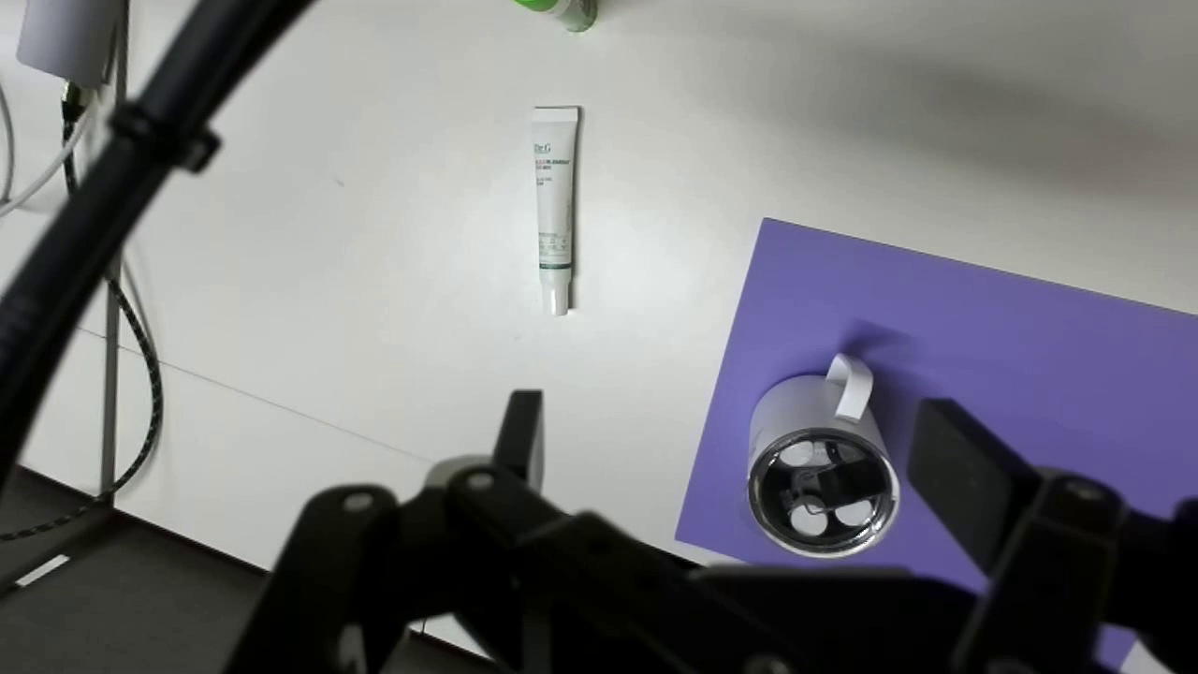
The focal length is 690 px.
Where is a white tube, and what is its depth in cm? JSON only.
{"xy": [555, 197], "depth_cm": 47.3}
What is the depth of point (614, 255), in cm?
49.0
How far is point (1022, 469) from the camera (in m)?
0.128
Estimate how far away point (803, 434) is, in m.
0.394
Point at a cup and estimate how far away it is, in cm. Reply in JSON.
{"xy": [796, 405], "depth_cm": 42.7}
